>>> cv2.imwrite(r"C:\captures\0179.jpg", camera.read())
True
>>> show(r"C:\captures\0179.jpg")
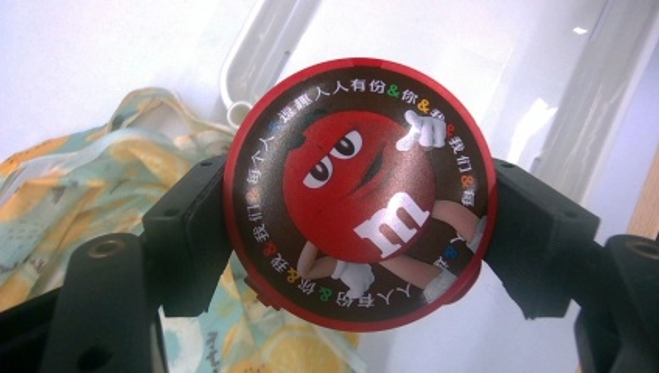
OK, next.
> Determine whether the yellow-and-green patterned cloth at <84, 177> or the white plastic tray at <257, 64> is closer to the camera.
yellow-and-green patterned cloth
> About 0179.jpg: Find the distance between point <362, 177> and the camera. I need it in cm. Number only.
8.6
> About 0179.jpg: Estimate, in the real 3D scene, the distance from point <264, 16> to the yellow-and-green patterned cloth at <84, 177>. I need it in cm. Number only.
13.8
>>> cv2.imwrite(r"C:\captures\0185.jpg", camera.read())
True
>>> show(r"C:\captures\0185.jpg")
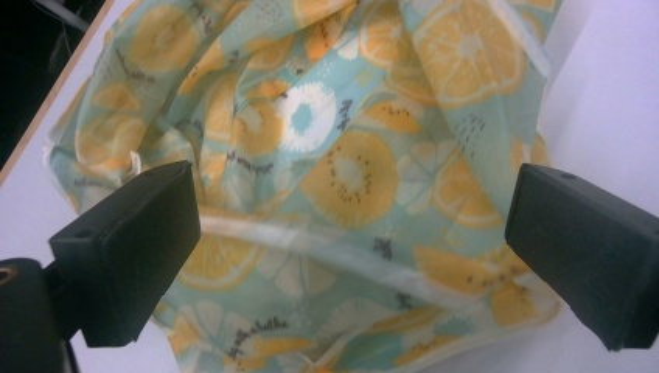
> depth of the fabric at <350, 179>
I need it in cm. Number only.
15.3
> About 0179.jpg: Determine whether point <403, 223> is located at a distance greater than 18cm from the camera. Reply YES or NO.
NO
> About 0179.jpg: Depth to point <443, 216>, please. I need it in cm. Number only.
8.6
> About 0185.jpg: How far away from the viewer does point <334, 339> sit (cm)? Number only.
14.2
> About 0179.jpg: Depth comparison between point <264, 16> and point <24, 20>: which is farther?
point <24, 20>
